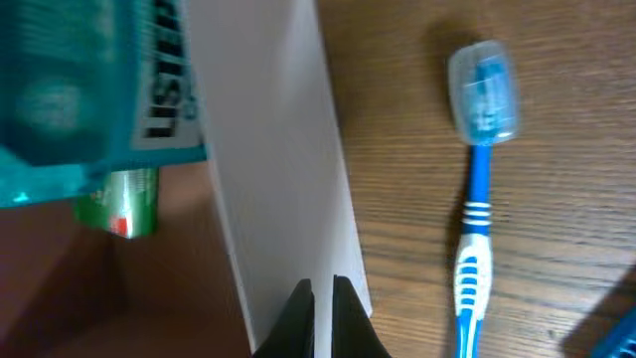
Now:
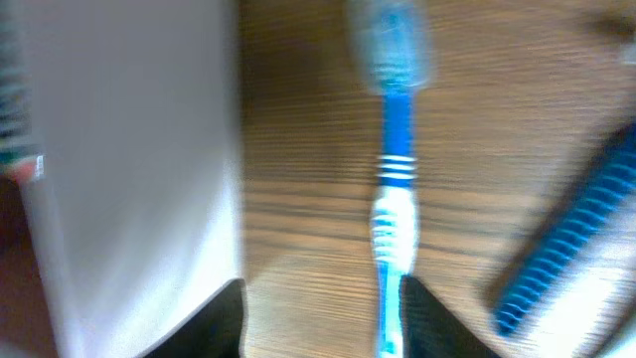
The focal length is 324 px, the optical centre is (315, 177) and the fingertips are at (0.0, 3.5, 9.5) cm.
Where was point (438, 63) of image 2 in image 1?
[524, 115]
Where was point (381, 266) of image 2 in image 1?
[464, 314]
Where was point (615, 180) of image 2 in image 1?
out of view
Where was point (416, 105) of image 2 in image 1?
[497, 153]
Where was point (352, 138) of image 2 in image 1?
[433, 182]
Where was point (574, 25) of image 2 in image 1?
out of view
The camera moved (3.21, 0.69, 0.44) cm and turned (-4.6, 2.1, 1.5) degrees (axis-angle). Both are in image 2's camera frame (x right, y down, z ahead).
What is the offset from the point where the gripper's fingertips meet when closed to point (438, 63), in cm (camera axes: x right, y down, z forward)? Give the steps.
Same point in image 1: (524, 115)
Lens distortion: small
Corrected for the turn = (524, 115) rotated by (4.6, -2.1, -1.5) degrees = (509, 84)
Disparity in x = 509 - 438 = 71 px
Pixels from centre = 509 - 315 = 194 px
Depth = (focal length * move right - pixels from centre * move ahead) / disparity = (324 * 3.21 - 194 * 0.44) / 71 = (1040.04 - 85.36) / 71 = 954.68 / 71 = 13.4 cm
Right of the camera = (x - centre x) * depth / focal length = (438 - 315) * 13.4 / 324 = 5.1 cm
Down from the camera = (y - centre y) * depth / focal length = (63 - 177) * 13.4 / 324 = -4.7 cm
Offset = (right, down, depth) - fingertips = (5.1, -4.7, 13.4) - (0.0, 3.5, 9.5) = (5.1, -8.2, 3.9) cm
Would closing now pinch that exact spot? no
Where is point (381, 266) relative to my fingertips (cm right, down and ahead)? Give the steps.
Same point in image 1: (464, 314)
Lens distortion: small
Corrected for the turn = (464, 314) rotated by (4.6, -2.1, -1.5) degrees = (449, 279)
Disparity in x = 449 - 381 = 68 px
Pixels from centre = 449 - 315 = 134 px
Depth = (focal length * move right - pixels from centre * move ahead) / disparity = (324 * 3.21 - 134 * 0.44) / 68 = (1040.04 - 58.96) / 68 = 981.08 / 68 = 14.4 cm
Right of the camera = (x - centre x) * depth / focal length = (381 - 315) * 14.4 / 324 = 2.9 cm
Down from the camera = (y - centre y) * depth / focal length = (266 - 177) * 14.4 / 324 = 4.0 cm
Offset = (right, down, depth) - fingertips = (2.9, 4.0, 14.4) - (0.0, 3.5, 9.5) = (2.9, 0.5, 4.9) cm
Would closing now pinch that exact spot? no
